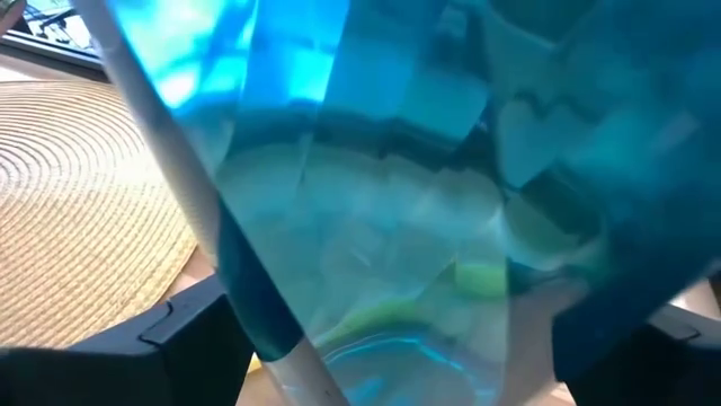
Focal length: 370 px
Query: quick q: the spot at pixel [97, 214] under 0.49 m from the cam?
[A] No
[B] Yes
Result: [B]
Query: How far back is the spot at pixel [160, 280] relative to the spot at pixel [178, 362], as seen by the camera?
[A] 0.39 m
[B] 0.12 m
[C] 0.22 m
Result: [B]
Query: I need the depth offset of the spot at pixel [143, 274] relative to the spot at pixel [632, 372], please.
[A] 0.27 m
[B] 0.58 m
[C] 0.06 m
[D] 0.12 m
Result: [D]
